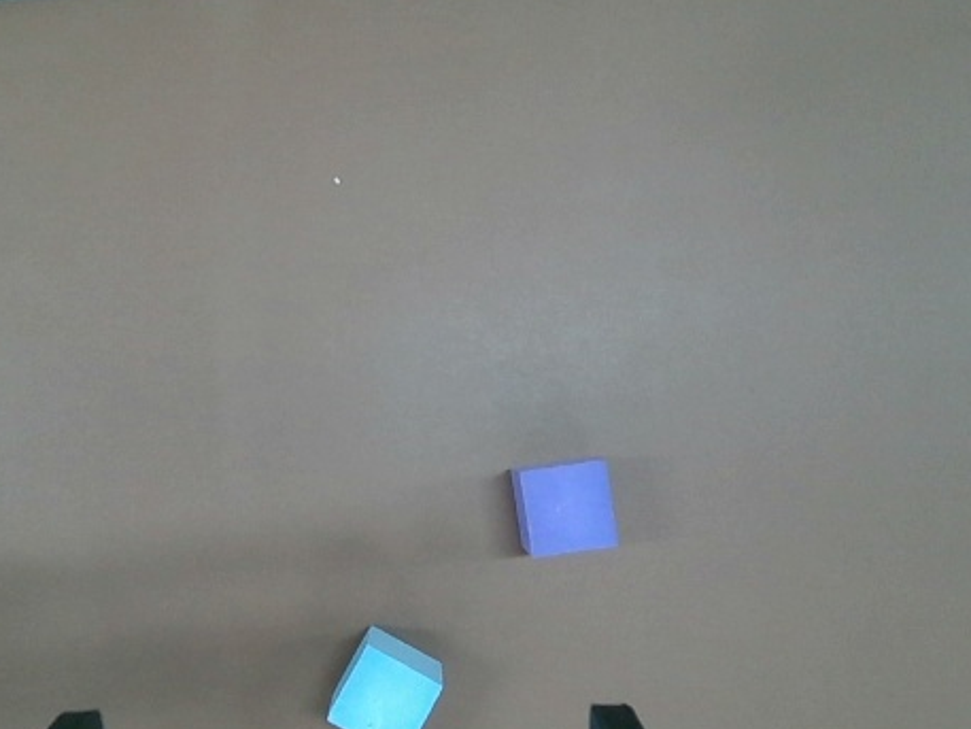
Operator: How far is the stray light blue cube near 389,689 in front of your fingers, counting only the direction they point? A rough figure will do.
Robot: I'd say 38 centimeters.
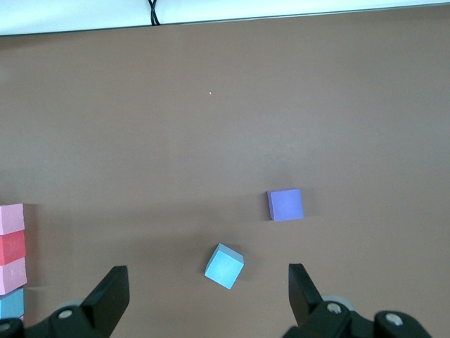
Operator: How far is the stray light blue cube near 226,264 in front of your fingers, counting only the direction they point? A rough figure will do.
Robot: I'd say 37 centimeters.
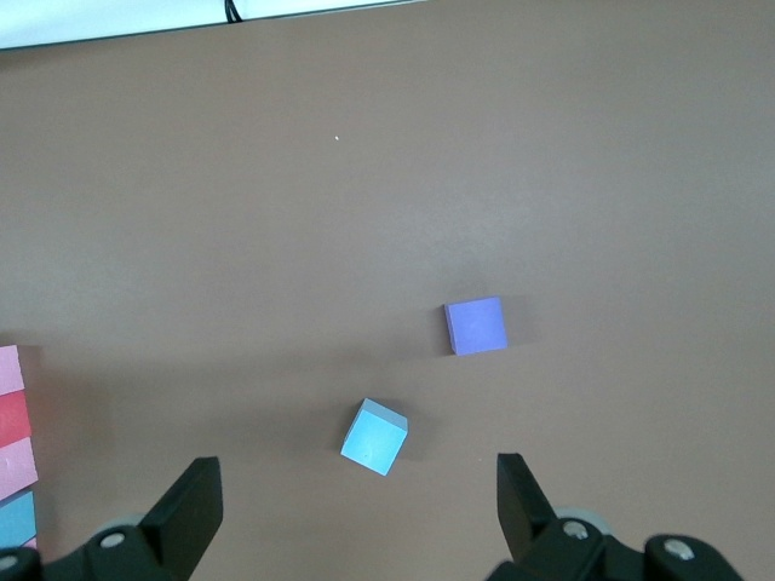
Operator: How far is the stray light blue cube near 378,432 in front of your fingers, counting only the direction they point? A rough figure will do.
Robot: I'd say 37 centimeters.
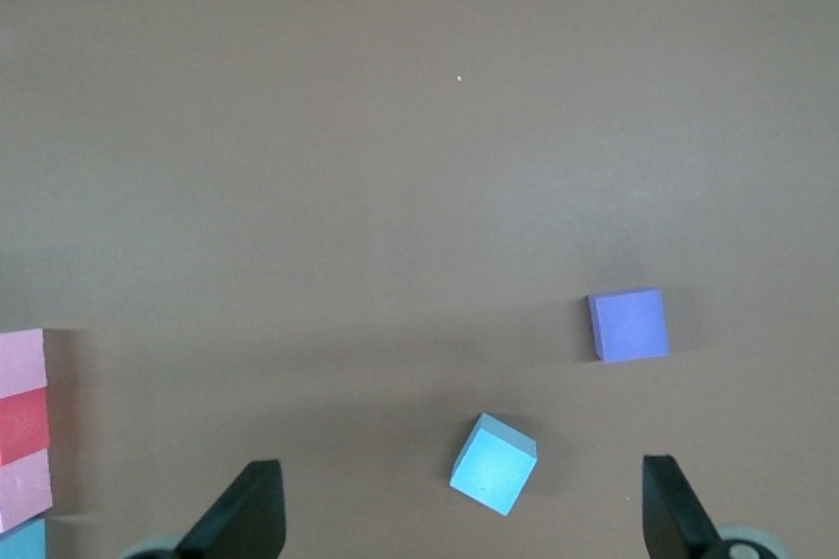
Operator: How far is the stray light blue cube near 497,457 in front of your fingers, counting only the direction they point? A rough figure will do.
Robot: I'd say 37 centimeters.
